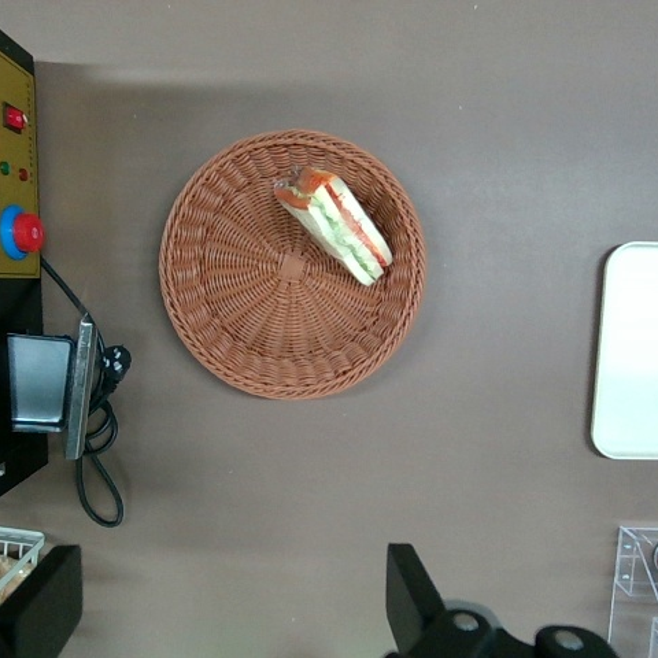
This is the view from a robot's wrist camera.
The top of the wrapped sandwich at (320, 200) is 132 mm above the table.
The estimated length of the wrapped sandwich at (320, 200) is 144 mm.
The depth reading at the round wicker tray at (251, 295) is 622 mm.
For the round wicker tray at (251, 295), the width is 292 mm.
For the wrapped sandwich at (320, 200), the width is 54 mm.
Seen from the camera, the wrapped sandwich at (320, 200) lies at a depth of 502 mm.
